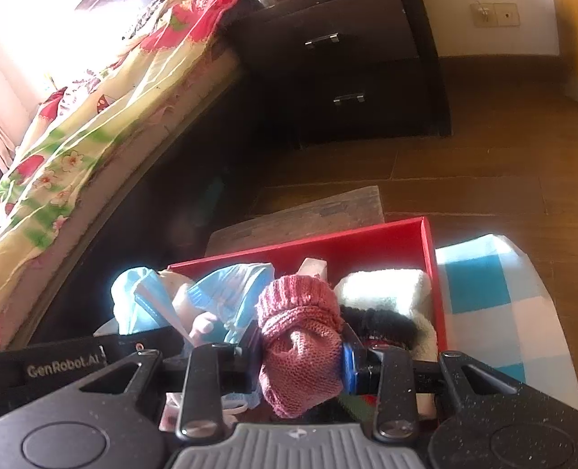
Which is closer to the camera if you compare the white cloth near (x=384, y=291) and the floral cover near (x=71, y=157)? The white cloth.
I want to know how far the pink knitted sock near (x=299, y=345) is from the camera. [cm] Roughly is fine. 11 centimeters.
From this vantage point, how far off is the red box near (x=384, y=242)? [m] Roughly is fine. 0.28 meters.
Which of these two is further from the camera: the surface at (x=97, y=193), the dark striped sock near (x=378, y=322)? The surface at (x=97, y=193).
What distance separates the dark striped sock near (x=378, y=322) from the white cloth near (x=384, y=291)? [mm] 24 millimeters.
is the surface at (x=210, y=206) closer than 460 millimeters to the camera No.
